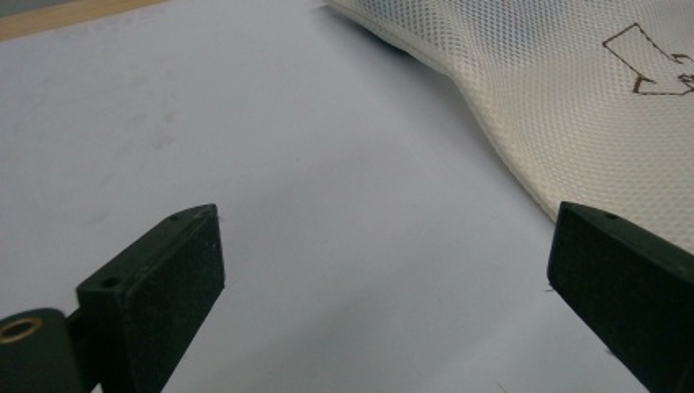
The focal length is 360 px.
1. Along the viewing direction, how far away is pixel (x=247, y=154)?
20 centimetres
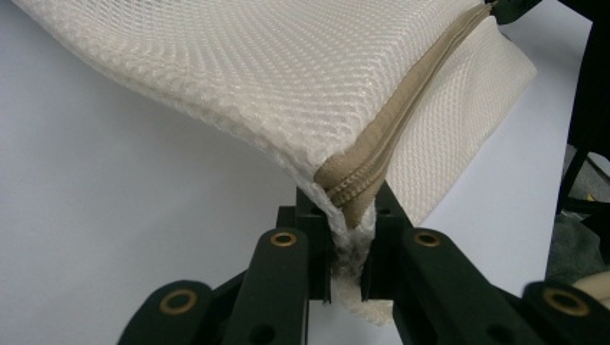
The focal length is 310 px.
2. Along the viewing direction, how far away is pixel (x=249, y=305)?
5 centimetres
